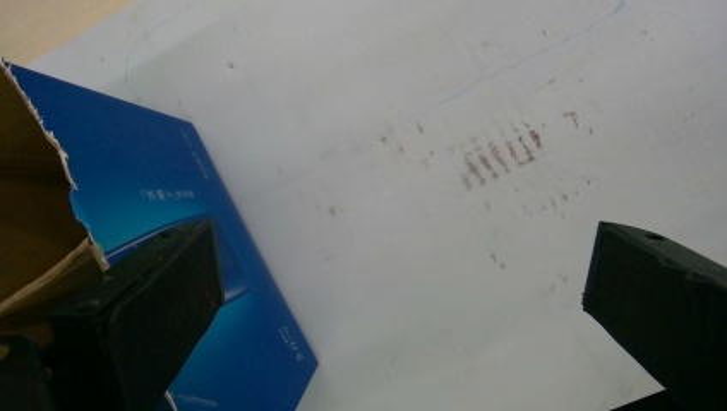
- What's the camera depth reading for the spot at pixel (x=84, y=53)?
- 33.9 cm.
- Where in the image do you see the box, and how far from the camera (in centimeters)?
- (x=155, y=180), 23.7 cm
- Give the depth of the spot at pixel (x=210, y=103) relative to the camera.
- 32.9 cm.
